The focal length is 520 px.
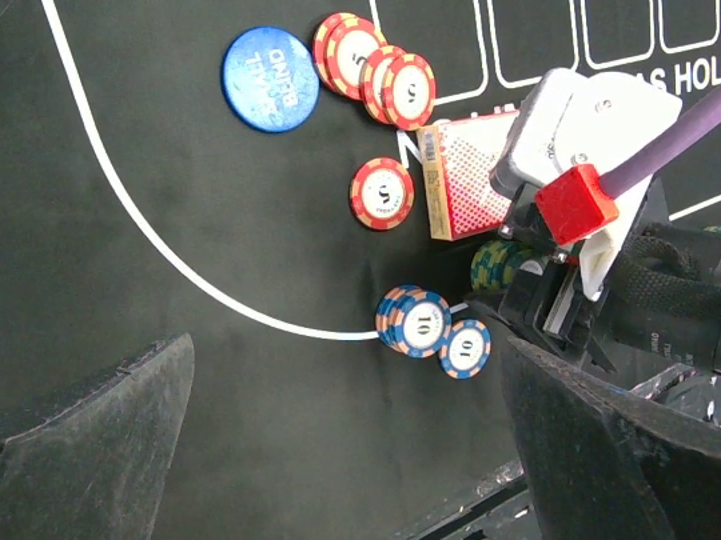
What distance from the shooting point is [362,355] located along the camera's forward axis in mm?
308

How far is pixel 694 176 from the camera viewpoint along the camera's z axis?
0.430m

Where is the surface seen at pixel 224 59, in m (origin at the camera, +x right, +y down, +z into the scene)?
(-0.064, -0.099, 0.246)

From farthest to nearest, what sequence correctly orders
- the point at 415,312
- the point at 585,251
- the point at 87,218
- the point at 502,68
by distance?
the point at 502,68, the point at 415,312, the point at 87,218, the point at 585,251

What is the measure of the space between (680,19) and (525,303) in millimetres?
317

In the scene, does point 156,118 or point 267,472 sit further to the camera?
point 267,472

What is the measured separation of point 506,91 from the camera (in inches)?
12.95

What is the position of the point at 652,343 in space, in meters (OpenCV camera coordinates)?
(0.120, 0.030, 0.215)

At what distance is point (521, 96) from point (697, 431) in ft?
0.953

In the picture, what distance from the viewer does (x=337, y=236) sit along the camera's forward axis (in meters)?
0.290

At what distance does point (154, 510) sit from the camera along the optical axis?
0.121 metres

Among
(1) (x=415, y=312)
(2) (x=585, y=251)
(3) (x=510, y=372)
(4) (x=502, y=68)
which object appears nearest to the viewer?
(3) (x=510, y=372)

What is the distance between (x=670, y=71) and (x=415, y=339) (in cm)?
29.1

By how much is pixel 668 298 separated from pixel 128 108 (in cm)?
24.1

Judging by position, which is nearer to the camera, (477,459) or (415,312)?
(415,312)

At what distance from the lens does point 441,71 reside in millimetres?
305

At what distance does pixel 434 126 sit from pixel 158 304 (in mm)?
173

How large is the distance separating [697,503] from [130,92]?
247mm

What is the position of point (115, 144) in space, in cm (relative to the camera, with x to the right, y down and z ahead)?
(-11.0, -5.6, 23.3)

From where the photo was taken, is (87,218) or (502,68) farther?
(502,68)

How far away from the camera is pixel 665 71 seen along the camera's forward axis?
0.394 meters

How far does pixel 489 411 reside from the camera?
1.189ft

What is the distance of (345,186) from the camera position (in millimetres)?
288
